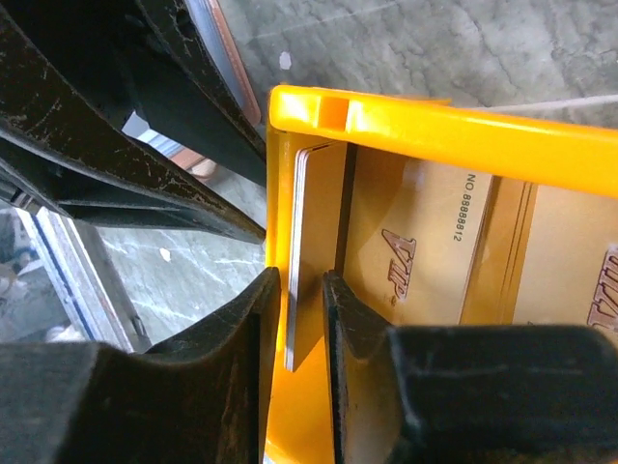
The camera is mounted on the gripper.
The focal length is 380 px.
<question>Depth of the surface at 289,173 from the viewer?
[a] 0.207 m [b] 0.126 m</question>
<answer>[b]</answer>
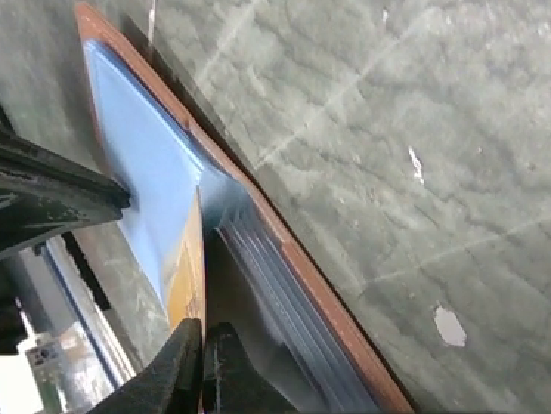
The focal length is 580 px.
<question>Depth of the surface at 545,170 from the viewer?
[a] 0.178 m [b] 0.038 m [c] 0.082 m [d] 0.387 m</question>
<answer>[c]</answer>
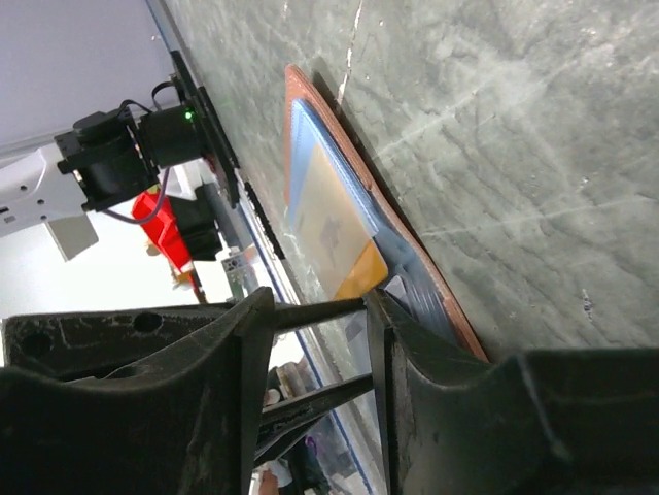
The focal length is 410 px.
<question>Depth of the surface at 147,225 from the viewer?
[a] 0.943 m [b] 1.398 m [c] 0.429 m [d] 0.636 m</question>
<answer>[a]</answer>
